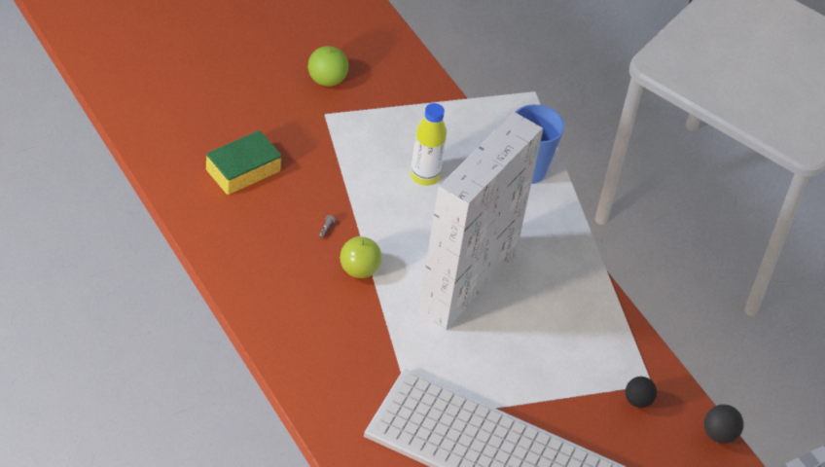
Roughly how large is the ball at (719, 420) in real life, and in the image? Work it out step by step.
Physical size ~ 5.6 cm
Edge pixels: (709, 410), (737, 438)
Size in the image = sqrt((737 - 709)**2 + (438 - 410)**2) = 40 px
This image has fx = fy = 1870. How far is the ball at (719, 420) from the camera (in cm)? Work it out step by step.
Distance from the camera = focal length * physical size / size in the image = 1870 * 5.6 / 40 = 261.8 cm
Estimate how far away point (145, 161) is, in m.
2.950
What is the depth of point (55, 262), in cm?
383.6
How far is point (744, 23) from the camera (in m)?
3.829
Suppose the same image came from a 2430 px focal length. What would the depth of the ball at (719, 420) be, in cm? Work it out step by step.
Distance from the camera = focal length * physical size / size in the image = 2430 * 5.6 / 40 = 340.2 cm
